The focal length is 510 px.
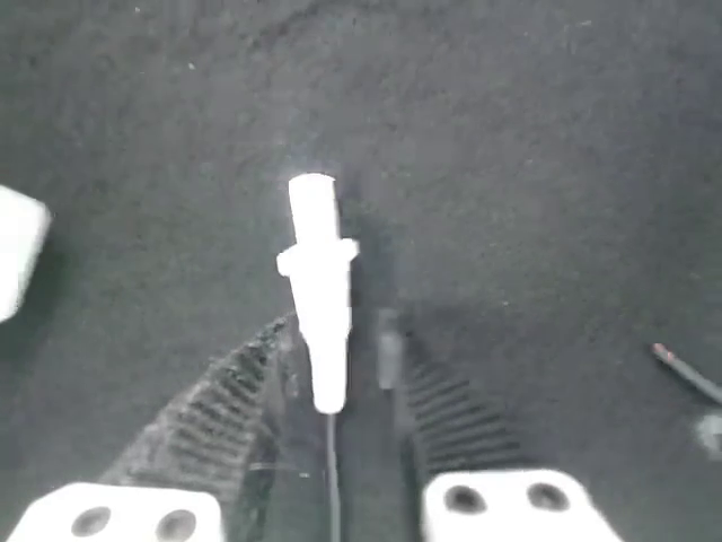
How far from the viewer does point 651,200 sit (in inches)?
4.88

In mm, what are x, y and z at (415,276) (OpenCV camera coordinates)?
(15, 3, 125)

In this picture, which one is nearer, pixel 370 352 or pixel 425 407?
pixel 425 407

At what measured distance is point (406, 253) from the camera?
123 mm

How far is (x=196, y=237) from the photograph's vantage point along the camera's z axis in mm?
121

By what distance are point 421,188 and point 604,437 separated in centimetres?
8.2

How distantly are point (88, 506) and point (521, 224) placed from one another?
0.103 m

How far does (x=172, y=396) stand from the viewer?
0.128 m

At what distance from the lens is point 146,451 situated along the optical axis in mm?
84

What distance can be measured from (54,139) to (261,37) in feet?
0.170

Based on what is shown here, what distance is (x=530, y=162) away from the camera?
0.396ft

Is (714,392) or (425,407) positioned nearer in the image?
(425,407)

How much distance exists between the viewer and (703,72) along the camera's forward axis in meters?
0.119

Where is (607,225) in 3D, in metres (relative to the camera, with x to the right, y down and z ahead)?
(0.061, -0.009, 0.125)

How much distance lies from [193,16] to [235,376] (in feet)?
0.254

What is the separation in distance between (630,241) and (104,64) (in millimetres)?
128

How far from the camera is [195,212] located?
0.120 metres

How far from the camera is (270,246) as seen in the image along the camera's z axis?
0.400 feet

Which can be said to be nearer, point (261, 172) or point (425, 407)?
point (425, 407)

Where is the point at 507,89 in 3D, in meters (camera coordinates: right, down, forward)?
(0.035, -0.040, 0.118)

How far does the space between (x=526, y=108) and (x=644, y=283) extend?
0.173 ft
